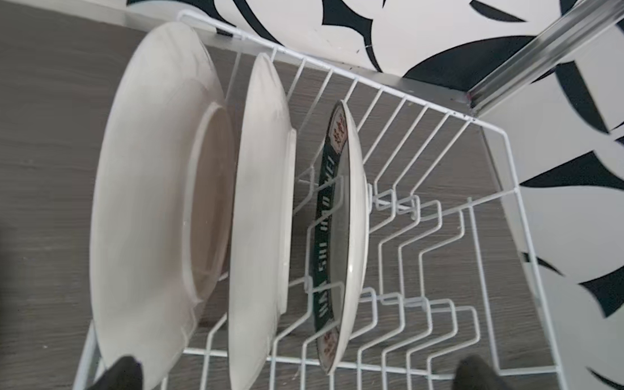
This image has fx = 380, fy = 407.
For this image, is the surface at (x=187, y=237) less than 50 cm away from the camera? Reply YES or NO.
YES
Find the difference in distance from the camera, the surface at (x=336, y=18) versus the surface at (x=155, y=85). Answer in cm. Digits only.
28.3
What is the depth value of the surface at (x=498, y=311) in cm? Digits only.
46.1
